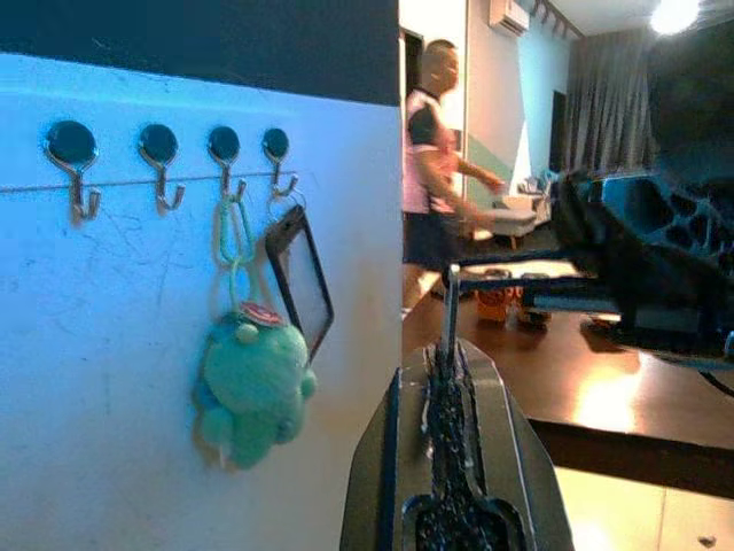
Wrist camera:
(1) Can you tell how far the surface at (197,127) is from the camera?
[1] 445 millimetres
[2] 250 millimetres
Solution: 2
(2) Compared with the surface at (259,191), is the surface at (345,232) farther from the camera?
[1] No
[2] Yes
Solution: 2
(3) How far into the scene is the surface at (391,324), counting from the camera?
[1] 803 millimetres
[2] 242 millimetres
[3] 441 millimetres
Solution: 3
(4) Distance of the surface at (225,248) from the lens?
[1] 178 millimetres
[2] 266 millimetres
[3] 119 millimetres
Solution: 2
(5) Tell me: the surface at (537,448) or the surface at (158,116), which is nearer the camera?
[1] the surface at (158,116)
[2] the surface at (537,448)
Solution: 2
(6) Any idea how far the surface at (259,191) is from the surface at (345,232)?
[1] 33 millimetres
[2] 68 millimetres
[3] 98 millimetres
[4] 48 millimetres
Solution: 3
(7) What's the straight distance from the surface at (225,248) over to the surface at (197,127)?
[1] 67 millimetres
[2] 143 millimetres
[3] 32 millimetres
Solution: 1
